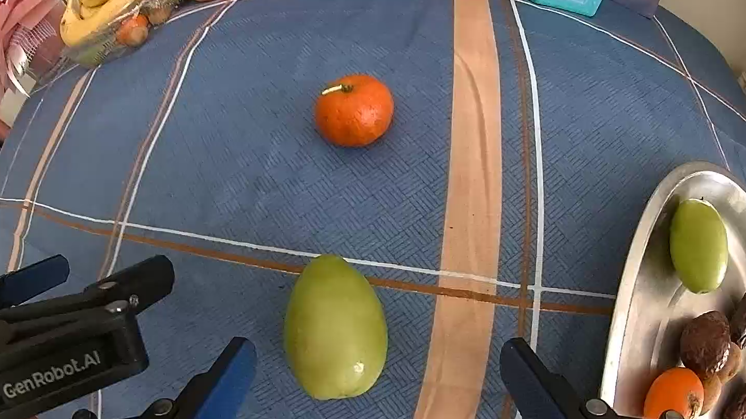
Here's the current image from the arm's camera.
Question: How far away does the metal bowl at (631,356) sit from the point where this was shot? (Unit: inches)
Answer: 4.5

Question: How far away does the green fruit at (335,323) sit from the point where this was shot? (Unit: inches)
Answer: 4.0

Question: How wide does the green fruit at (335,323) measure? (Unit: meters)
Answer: 0.036

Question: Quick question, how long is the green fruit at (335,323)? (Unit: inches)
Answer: 2.0

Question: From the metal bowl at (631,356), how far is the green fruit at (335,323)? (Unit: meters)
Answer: 0.143

